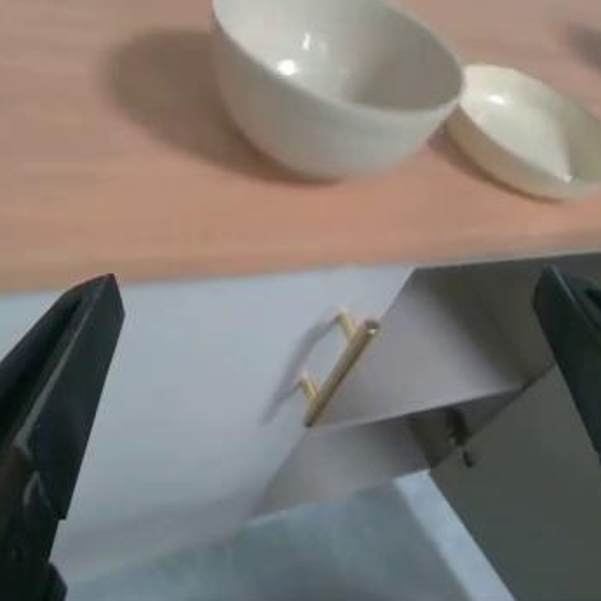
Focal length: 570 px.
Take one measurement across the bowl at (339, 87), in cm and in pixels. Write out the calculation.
Physical size ~ 12.8 cm
Opposite edges: (218, 87), (460, 87)
Size in the image = 460 - 218 = 242 px
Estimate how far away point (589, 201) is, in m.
0.41
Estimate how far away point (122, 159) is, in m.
0.29
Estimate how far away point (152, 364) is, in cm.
35.4
